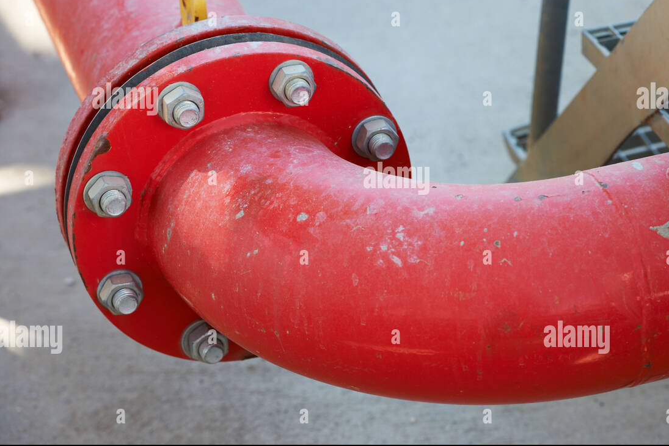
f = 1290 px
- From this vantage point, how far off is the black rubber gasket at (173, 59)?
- 105.7 cm
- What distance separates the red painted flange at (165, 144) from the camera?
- 105.3 cm
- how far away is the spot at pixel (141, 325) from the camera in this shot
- 112.6 cm
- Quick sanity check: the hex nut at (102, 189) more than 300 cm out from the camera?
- Nope
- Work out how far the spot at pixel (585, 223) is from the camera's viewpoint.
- 94.6 cm
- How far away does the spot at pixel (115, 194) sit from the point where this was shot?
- 103.7 cm
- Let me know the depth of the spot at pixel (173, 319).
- 113.5 cm
